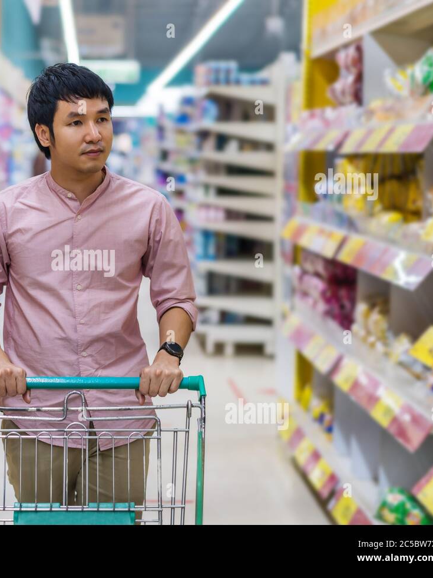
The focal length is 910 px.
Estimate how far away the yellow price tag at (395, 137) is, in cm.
288.7
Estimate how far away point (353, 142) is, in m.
3.379
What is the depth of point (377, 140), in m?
3.102
